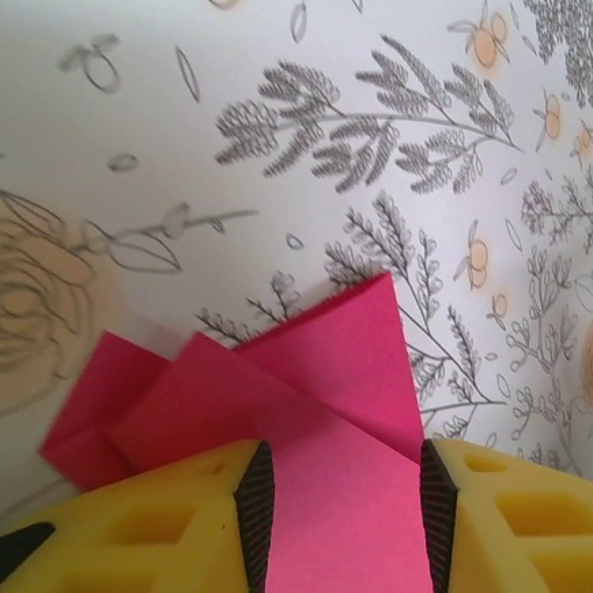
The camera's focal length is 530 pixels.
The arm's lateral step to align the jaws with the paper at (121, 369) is 4 centimetres left.
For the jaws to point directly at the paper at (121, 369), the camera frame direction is up.
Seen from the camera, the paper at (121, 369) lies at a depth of 8 centimetres.
